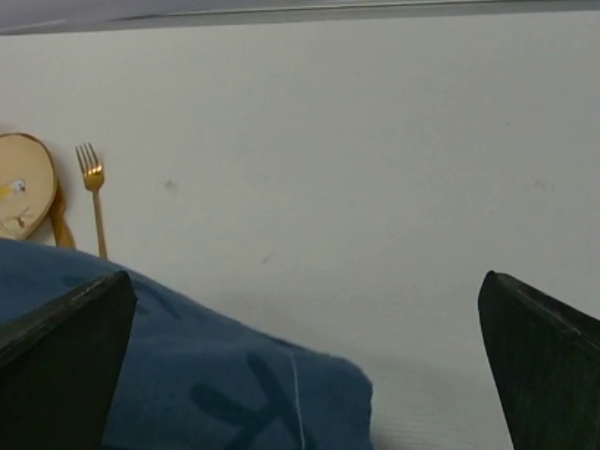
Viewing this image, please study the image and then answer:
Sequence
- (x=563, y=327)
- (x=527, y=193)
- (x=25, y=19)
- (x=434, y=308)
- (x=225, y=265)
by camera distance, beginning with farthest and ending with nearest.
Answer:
1. (x=25, y=19)
2. (x=225, y=265)
3. (x=527, y=193)
4. (x=434, y=308)
5. (x=563, y=327)

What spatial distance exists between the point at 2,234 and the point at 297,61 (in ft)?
1.26

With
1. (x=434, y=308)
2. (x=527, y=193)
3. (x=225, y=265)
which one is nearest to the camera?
(x=434, y=308)

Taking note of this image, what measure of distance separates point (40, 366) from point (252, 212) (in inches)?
18.65

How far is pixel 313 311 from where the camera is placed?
0.50 meters

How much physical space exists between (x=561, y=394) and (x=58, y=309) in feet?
0.31

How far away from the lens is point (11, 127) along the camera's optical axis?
740 mm

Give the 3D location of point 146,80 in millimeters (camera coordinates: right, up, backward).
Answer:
(-194, 183, -725)

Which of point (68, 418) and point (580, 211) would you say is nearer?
point (68, 418)

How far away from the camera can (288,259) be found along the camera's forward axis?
0.53 meters

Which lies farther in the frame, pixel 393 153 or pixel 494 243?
pixel 393 153

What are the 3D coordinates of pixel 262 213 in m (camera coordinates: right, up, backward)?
(-0.037, 0.011, -0.569)

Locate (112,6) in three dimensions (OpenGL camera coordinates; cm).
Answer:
(-27.0, 31.5, -81.9)

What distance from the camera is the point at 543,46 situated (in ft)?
1.96

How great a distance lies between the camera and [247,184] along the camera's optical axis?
23.36 inches

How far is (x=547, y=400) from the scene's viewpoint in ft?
0.35

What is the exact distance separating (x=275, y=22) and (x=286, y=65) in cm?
9.7

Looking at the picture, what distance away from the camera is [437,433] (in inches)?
16.70

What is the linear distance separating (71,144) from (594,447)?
2.284 feet

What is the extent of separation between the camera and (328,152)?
0.59 metres

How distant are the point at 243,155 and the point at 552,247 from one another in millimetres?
317

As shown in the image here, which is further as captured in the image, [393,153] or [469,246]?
[393,153]

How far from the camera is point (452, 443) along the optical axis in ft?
1.37
